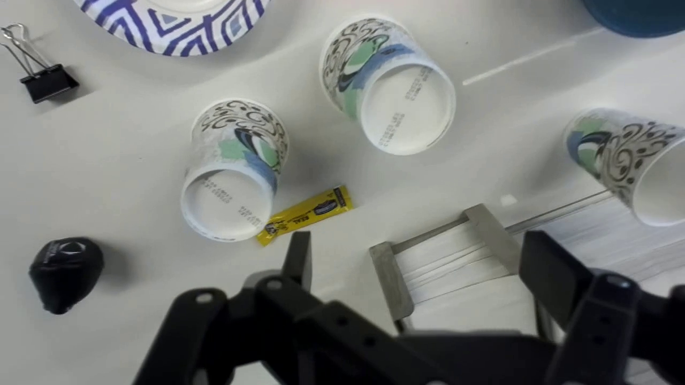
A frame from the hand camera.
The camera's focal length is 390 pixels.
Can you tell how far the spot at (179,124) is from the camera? 13.7 inches, roughly.
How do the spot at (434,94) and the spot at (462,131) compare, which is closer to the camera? That would be the spot at (434,94).
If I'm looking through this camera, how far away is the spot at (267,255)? Somewhere near 17.1 inches.
